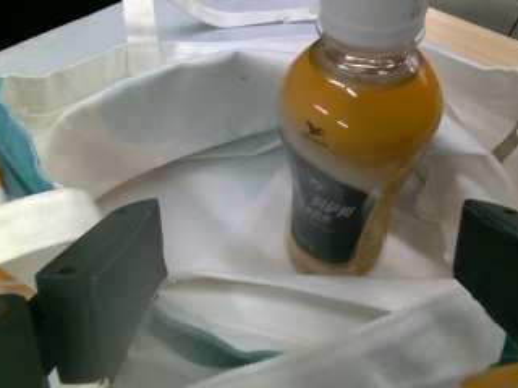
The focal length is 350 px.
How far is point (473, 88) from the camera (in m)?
0.17
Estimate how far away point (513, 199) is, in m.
0.16
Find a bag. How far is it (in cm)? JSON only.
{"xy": [144, 123], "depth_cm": 22.3}
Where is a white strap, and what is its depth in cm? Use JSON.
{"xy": [146, 26], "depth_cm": 27.1}
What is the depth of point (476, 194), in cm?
17.3
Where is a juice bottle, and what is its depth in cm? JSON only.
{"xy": [361, 102], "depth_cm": 10.8}
